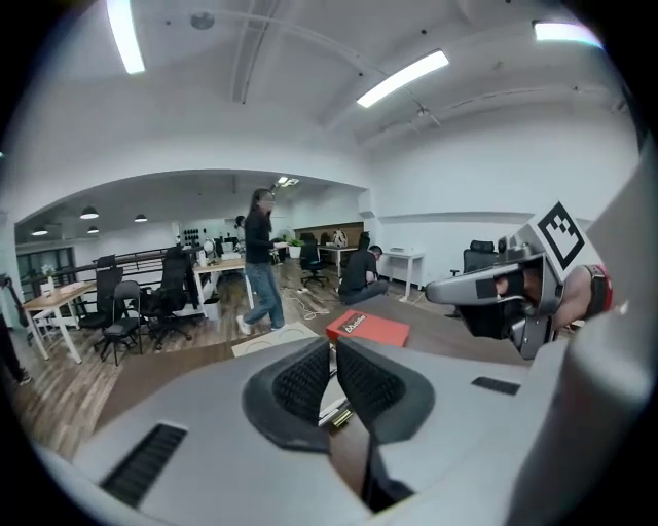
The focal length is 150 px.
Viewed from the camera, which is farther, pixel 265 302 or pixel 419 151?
pixel 419 151

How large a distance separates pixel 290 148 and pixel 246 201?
12.392 feet

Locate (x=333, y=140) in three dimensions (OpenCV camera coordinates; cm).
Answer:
(8.2, -233.6, 251.2)

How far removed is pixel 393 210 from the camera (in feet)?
9.36

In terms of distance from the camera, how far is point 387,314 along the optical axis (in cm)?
63.2

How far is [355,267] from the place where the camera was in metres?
1.80

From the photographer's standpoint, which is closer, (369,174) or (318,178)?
(318,178)

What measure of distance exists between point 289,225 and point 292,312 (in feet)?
13.64

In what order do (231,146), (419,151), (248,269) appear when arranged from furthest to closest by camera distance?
(419,151)
(231,146)
(248,269)

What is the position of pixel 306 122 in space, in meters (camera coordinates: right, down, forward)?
(-0.399, -2.486, 2.190)

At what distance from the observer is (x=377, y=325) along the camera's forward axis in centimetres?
50.1

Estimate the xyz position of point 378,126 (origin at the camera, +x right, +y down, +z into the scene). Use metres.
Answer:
(0.951, -2.608, 2.341)

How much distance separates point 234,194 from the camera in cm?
476.4

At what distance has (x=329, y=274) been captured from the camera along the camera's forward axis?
12.817 feet

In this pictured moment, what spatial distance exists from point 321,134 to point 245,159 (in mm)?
1484

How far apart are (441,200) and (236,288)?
4.22 metres

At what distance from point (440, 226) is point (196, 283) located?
3760 mm

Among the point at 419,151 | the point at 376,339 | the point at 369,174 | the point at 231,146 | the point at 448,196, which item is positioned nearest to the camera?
the point at 376,339

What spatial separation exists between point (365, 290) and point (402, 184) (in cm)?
221.3

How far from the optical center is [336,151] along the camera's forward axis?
101.46 inches

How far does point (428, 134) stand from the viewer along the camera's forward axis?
6.398 feet

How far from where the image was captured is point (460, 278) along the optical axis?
13.2 centimetres

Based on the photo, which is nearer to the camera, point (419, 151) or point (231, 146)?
point (231, 146)
